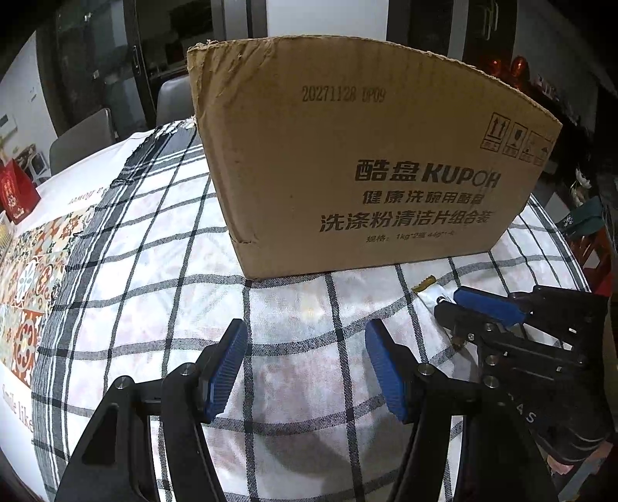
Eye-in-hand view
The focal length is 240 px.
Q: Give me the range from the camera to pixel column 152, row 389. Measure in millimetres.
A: 67 millimetres
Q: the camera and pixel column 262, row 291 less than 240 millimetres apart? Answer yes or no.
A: Yes
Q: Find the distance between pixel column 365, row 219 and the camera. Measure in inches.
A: 5 inches
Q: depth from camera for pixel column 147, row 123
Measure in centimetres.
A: 106 centimetres
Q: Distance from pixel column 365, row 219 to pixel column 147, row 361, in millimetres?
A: 178 millimetres
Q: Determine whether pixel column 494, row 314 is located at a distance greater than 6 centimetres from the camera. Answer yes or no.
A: Yes
